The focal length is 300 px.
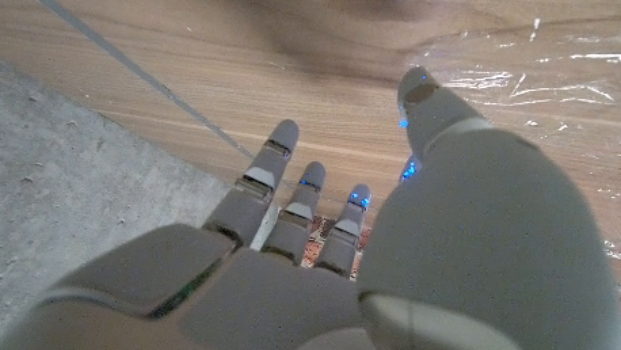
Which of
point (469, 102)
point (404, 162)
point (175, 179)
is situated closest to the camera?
point (469, 102)

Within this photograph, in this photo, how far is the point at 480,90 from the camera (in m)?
0.17

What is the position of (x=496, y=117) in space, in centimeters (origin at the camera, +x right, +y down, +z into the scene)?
(12.8, -3.6, 19.3)

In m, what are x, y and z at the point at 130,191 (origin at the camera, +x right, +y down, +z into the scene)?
(-0.305, 0.030, 0.574)

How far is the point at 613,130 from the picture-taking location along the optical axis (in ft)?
0.54

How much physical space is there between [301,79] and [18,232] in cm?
44.6

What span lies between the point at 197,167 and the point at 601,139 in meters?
0.67

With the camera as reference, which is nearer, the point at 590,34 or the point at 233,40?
the point at 590,34

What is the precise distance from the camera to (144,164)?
0.59 meters

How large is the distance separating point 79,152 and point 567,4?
0.58 m

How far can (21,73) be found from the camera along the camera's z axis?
16.82 inches

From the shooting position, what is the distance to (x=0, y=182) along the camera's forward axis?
42.5 centimetres

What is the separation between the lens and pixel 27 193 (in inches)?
17.69

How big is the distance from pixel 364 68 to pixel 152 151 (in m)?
0.52

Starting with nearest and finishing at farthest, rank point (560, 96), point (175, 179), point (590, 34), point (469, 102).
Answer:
point (590, 34), point (560, 96), point (469, 102), point (175, 179)

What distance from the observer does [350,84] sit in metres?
0.22

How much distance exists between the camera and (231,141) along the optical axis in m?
0.43

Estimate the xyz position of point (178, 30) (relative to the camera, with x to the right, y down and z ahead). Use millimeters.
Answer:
(-87, -89, 227)

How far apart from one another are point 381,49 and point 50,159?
0.49 metres

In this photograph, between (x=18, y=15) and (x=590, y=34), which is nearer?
(x=590, y=34)

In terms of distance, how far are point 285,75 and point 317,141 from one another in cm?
11.1

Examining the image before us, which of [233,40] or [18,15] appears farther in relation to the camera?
[18,15]

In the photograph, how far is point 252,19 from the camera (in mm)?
191
